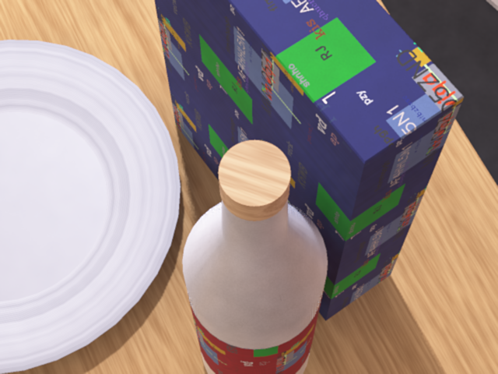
- Depth check: which is nearer the camera, the point at (173, 283) or the box near (320, 112)? Tell me briefly.
- The box near (320, 112), I think.
- Guess how far the point at (107, 304) is from the lens. Tell me briefly.
- 0.677 meters from the camera.
- What depth would a depth sensor at the camera report for the point at (181, 49)? Tell me briefly.
- 0.603 meters from the camera.
